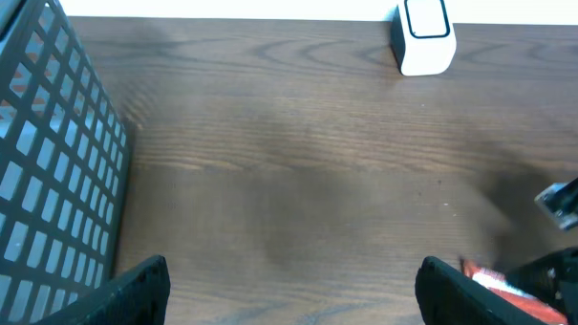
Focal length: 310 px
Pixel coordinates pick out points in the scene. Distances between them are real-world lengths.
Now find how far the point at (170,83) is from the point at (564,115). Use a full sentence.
A straight line from the point at (564,115) to the point at (170,83) would be 676 mm long.

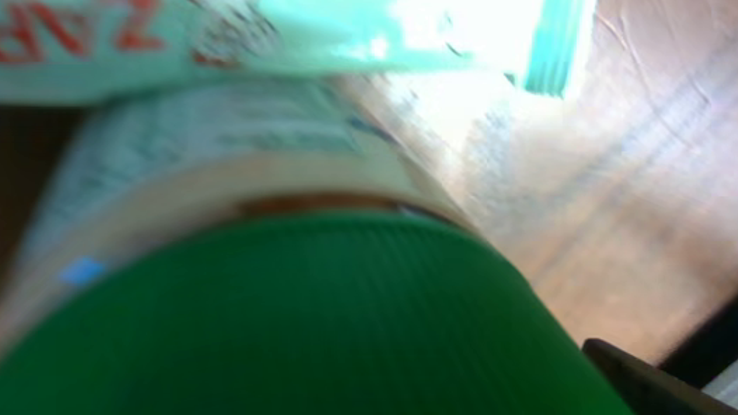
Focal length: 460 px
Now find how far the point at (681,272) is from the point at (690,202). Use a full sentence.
A straight line from the point at (690,202) to the point at (681,272) would be 40 mm long.

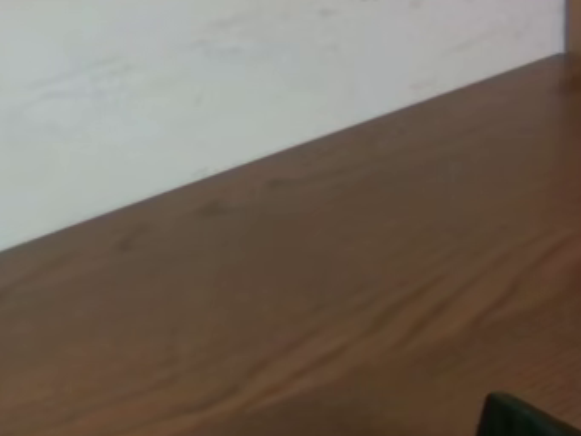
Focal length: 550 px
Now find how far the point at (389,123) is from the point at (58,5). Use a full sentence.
A straight line from the point at (58,5) to the point at (389,123) would be 355 mm long.

